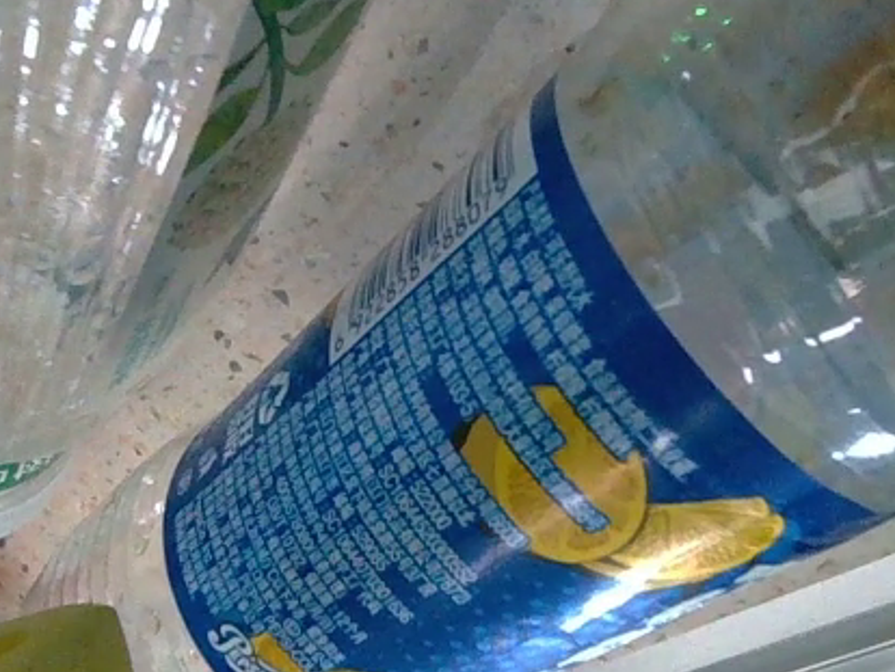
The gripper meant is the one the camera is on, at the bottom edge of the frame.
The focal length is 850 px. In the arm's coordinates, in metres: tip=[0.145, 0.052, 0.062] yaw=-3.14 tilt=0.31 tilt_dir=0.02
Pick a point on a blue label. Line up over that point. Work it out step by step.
Blue label: pixel (485, 478)
Spot straight below the gripper: (512, 644)
Error right in the image ≈ -0.001 m
Error up in the image ≈ 0.026 m
Image right, in the arm's axes = (cos(yaw), sin(yaw)) = (cos(-3.14), sin(-3.14)) = (-1.000, -0.002)
Image up, in the arm's axes = (-sin(yaw), cos(yaw)) = (0.002, -1.000)
Move = error right × image right + error up × image up = -0.001 × (-1.000, -0.002) + 0.026 × (0.002, -1.000) = (0.001, -0.026) m
New position = tip + move = (0.145, 0.052) + (0.001, -0.026) = (0.146, 0.026) m
Length of the move = √(0.001² + (-0.026)²) = 0.026 m
Lined up before moving (within 0.02 m)? 0.026 ≥ 0.02, so no
